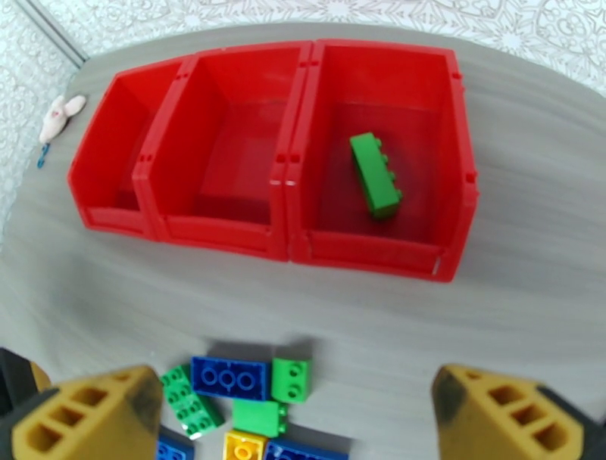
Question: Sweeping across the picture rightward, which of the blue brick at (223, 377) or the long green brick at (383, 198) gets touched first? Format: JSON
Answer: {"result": "the blue brick"}

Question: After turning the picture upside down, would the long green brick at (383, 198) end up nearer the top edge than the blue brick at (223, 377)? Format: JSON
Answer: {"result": "no"}

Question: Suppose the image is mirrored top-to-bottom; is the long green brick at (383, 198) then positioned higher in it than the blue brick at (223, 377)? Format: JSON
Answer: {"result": "no"}

